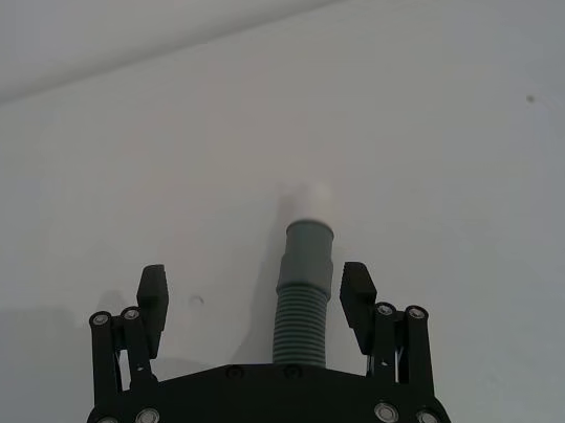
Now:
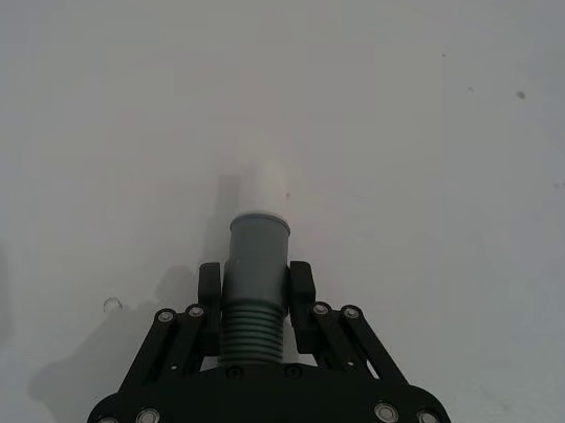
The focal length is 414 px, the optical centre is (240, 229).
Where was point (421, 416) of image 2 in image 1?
on the gripper
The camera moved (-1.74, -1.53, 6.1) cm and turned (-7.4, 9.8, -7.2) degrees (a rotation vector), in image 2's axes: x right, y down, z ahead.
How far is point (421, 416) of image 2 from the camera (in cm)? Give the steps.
Match in image 1: it moves with the camera, so can't triangulate
Depth by eye ≈ 10.0 cm
